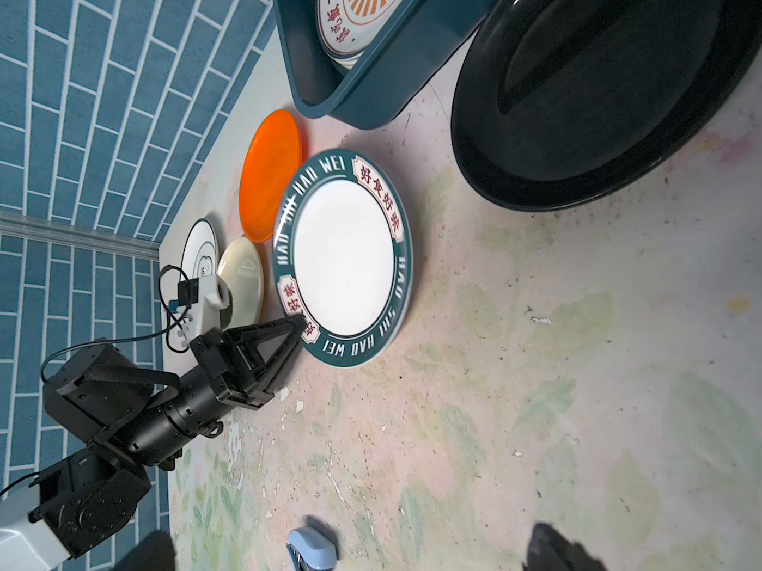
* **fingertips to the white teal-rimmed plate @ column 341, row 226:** 300 millimeters
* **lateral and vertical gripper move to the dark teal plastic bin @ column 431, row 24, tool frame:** right: 62 millimeters, up: 151 millimeters
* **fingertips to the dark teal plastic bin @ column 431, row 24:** 296 millimeters
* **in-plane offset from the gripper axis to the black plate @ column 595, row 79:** right: 141 millimeters, up: 115 millimeters
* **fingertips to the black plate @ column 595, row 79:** 254 millimeters
